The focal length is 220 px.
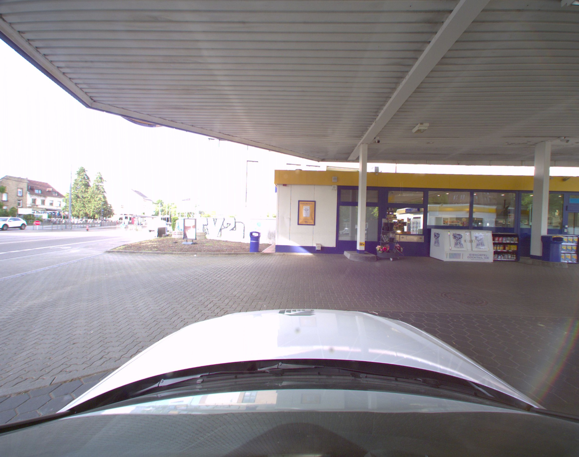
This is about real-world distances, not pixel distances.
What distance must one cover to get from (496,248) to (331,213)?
6650 mm

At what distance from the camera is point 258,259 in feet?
27.4

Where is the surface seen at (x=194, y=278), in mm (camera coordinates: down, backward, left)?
(1383, -5874, 2685)

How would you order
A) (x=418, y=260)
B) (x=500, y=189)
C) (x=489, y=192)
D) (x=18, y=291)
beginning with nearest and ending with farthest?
(x=18, y=291)
(x=418, y=260)
(x=500, y=189)
(x=489, y=192)

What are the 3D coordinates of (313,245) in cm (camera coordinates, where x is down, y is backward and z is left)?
(77, -933, -88)

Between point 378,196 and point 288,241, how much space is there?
434cm

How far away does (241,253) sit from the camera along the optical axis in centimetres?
947

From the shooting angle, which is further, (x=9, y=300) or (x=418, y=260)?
(x=418, y=260)

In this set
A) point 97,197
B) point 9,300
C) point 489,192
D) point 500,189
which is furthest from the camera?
point 97,197

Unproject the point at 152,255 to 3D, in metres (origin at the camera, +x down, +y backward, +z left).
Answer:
(1.30, -9.90, 6.45)

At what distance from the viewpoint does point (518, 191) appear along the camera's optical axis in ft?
29.7

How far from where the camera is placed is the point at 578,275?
6.41 m

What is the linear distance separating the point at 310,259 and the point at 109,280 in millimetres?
6167

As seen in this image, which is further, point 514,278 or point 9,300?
point 514,278

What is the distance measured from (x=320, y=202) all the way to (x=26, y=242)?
20.6 metres

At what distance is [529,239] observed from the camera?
28.7ft

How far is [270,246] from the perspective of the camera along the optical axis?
11983 mm

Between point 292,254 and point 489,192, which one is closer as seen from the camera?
point 292,254

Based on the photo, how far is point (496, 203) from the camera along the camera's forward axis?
13.4 m

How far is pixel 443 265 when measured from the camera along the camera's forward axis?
7510 mm

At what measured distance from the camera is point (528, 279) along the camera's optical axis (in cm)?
597

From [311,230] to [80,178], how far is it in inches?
3281

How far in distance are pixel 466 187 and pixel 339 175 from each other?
5.25m
